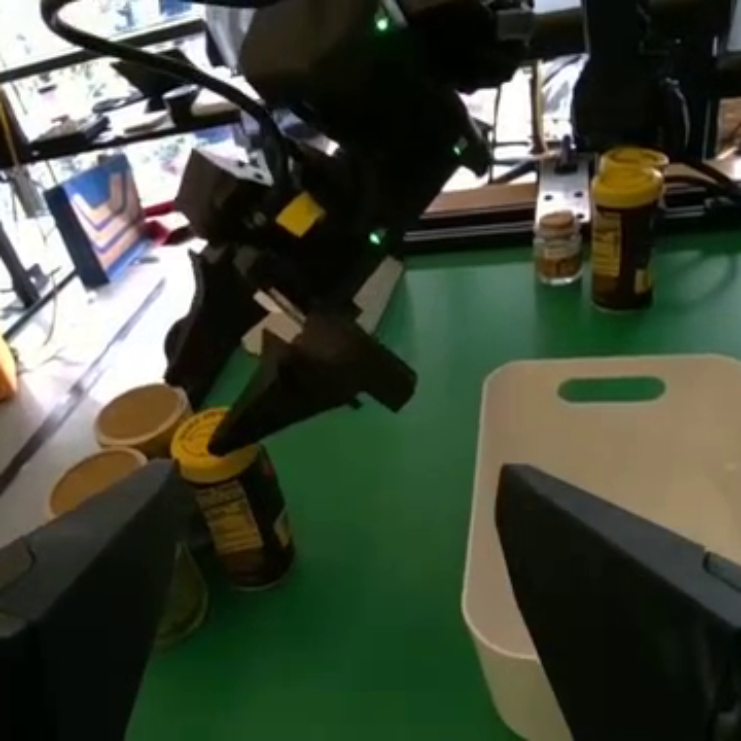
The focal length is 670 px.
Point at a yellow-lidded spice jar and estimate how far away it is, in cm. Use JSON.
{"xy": [235, 480], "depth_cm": 36.6}
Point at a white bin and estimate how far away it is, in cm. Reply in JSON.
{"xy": [665, 453], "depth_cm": 38.7}
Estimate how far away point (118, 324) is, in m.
2.821
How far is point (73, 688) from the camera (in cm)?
6.6
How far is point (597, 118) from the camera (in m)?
0.589
